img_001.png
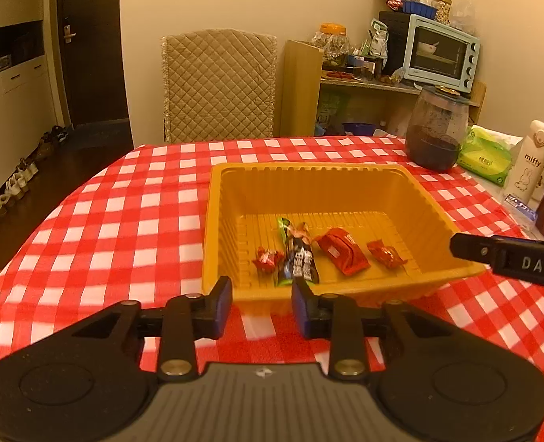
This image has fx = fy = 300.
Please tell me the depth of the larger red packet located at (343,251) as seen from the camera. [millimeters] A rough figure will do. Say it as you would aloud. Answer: three hundred nineteen millimetres
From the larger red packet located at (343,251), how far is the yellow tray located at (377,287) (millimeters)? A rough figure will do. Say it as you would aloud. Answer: ninety-six millimetres
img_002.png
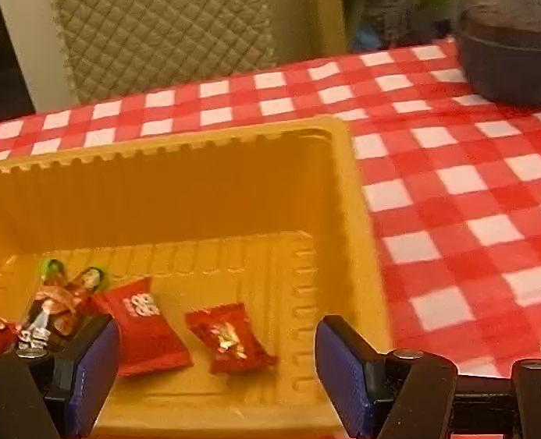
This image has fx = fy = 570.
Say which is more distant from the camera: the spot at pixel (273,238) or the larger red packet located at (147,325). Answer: the spot at pixel (273,238)
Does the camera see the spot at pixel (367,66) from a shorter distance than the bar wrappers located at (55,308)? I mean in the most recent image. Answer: nope
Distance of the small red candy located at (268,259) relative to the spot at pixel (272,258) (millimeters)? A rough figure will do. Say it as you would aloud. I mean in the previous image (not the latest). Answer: six millimetres
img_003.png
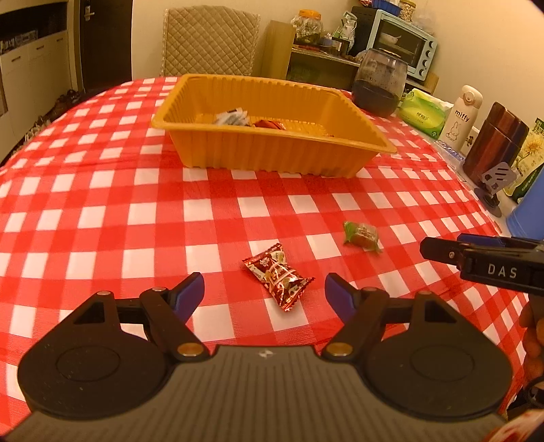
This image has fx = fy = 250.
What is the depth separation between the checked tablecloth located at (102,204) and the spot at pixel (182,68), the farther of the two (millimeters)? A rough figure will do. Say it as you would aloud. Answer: seven hundred forty-four millimetres
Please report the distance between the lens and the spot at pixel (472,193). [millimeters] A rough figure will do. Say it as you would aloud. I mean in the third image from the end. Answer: four hundred eighty-three millimetres
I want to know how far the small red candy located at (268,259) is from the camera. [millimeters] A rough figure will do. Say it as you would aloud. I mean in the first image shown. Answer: three hundred five millimetres
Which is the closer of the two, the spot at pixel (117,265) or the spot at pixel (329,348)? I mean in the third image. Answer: the spot at pixel (329,348)
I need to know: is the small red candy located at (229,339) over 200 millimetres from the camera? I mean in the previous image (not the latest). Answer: yep
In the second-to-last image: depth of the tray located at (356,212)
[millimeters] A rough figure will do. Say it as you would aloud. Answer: two hundred seventy-three millimetres
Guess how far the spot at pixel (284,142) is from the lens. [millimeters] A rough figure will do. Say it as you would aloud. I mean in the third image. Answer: two hundred fifty-four millimetres
